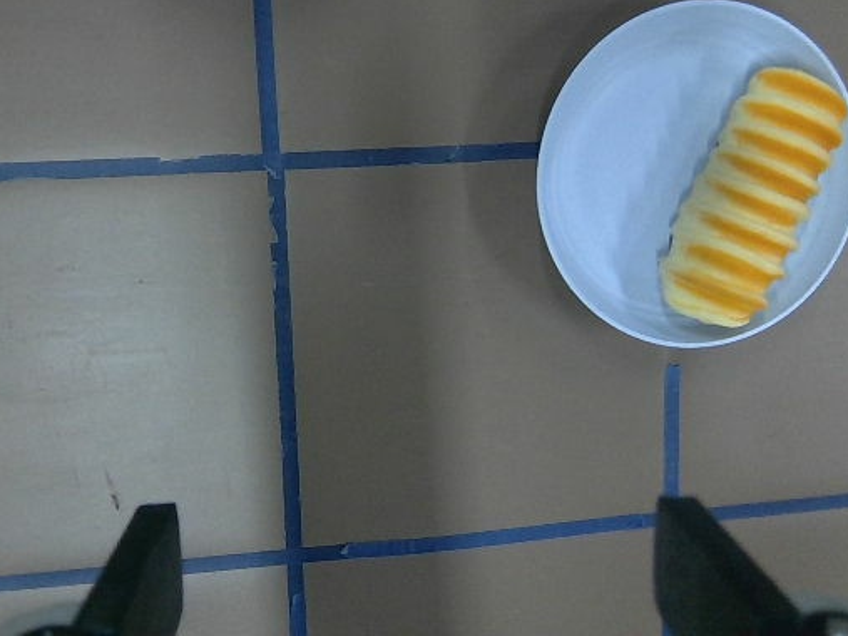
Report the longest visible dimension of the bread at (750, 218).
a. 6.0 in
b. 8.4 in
a. 6.0 in
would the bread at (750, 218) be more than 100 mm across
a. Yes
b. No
b. No
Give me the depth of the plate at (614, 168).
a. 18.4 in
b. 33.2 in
a. 18.4 in
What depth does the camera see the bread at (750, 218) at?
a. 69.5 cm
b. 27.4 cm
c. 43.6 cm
c. 43.6 cm
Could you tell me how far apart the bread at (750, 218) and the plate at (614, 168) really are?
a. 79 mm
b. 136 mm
a. 79 mm
